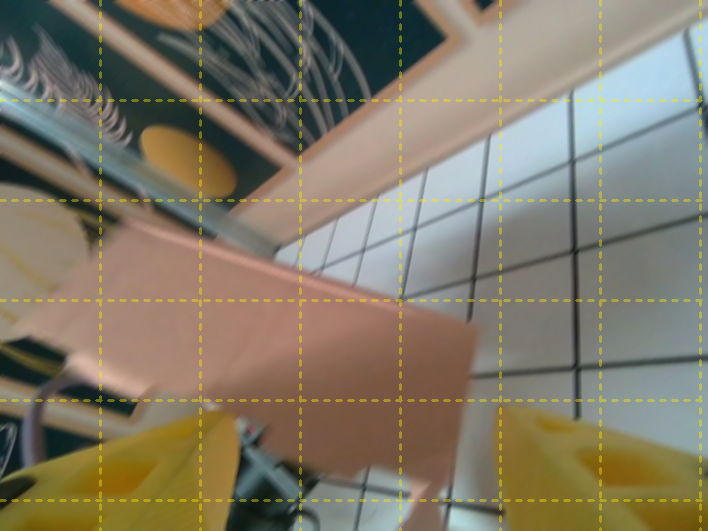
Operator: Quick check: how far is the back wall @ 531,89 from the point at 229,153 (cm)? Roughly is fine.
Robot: roughly 47 cm
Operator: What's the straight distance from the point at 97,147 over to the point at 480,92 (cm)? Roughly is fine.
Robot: ~66 cm
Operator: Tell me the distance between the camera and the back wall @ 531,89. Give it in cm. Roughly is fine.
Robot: Maybe 49 cm.
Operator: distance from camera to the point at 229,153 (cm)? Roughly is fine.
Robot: Estimated at 73 cm.
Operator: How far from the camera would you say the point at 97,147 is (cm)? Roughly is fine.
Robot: About 77 cm.
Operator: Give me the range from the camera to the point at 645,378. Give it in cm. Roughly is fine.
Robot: Somewhere near 27 cm.
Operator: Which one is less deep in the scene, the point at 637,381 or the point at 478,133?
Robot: That would be the point at 637,381.
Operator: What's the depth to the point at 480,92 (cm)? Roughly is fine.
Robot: Close to 52 cm.
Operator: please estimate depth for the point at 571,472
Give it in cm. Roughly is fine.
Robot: The point at 571,472 sits about 6 cm away.
